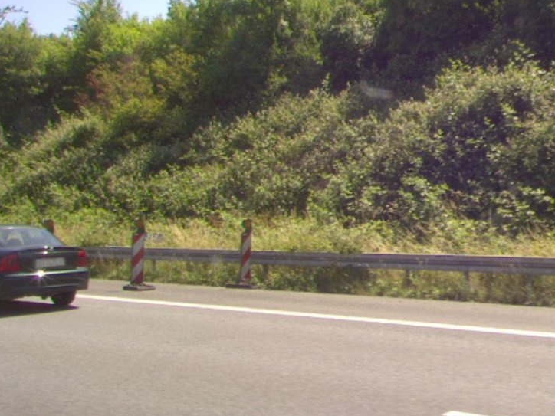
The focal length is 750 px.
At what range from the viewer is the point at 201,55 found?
3351 cm

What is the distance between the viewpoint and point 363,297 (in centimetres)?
1443

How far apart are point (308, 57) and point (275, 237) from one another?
40.9ft

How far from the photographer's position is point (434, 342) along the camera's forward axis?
29.3 ft

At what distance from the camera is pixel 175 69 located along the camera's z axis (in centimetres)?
3307

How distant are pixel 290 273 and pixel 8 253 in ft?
19.4

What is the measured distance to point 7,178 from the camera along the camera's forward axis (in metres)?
36.4

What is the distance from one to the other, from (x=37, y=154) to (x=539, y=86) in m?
22.6

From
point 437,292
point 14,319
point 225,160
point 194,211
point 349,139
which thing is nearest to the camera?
point 14,319

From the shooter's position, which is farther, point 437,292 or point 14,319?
point 437,292

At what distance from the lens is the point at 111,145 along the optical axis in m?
32.9

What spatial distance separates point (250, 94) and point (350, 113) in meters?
7.90

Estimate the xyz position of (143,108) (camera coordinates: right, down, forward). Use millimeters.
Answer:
(-5108, -3838, 32087)

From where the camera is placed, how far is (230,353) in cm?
883

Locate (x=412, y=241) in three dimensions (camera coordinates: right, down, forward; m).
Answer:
(3.06, 0.75, 16.96)

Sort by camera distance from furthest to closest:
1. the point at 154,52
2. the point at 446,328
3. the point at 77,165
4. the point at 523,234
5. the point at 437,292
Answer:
the point at 154,52, the point at 77,165, the point at 523,234, the point at 437,292, the point at 446,328

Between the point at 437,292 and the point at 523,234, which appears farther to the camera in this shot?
the point at 523,234

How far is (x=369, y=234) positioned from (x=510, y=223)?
12.0ft

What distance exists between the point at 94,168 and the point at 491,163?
18191 millimetres

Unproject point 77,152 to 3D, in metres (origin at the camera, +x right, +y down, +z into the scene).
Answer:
(-7.55, -2.09, 31.97)

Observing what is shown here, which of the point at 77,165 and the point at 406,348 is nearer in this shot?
the point at 406,348

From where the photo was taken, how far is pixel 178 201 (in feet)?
85.2

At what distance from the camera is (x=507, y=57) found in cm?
2165
